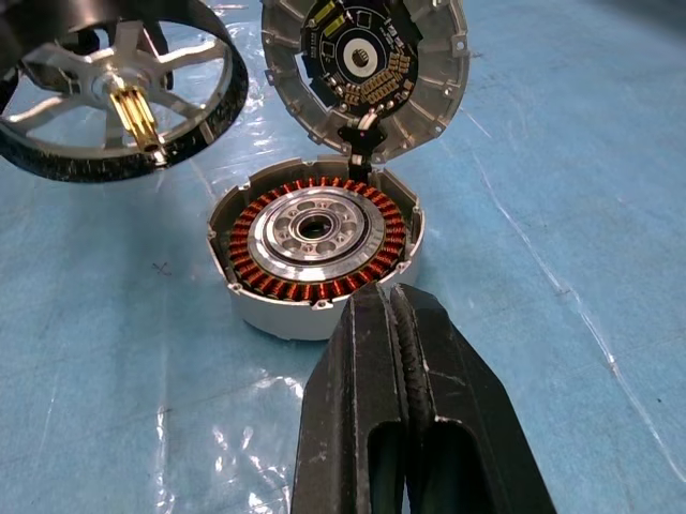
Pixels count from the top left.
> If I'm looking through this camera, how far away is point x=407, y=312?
It's 81 mm away.
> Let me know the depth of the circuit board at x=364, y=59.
178 mm.
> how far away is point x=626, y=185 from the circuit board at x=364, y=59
Around 168 mm, point to point.
